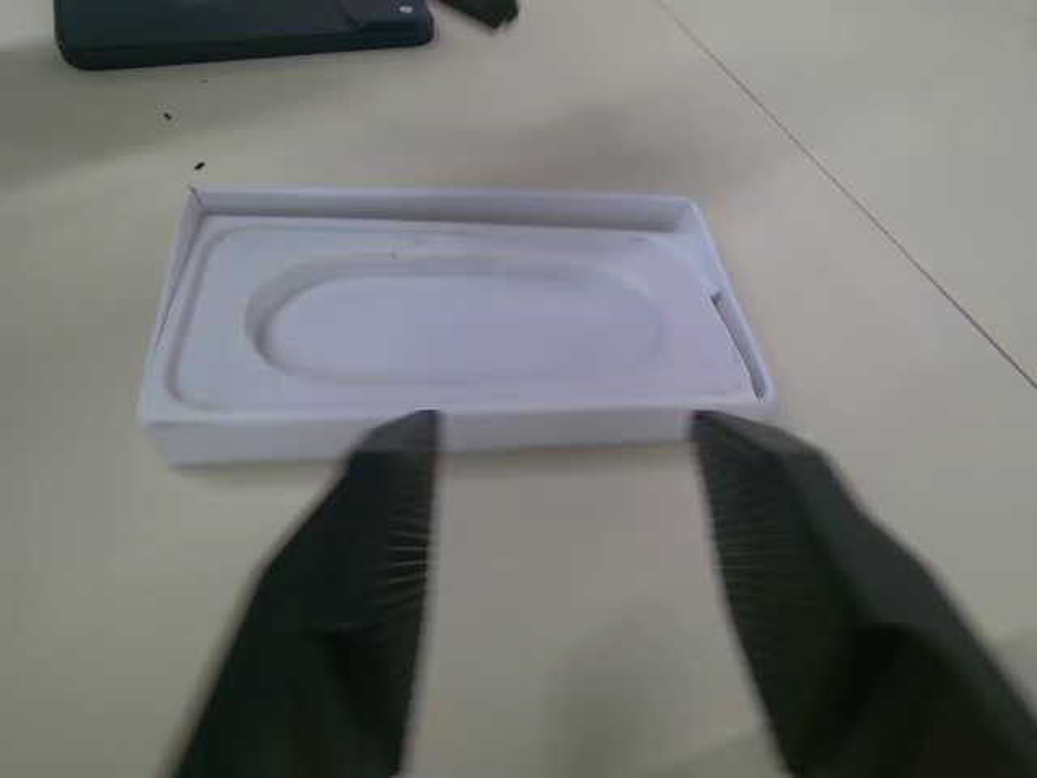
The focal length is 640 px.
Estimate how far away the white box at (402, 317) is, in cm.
20.6
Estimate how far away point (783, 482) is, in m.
0.07
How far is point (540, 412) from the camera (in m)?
0.18
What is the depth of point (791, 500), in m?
0.07
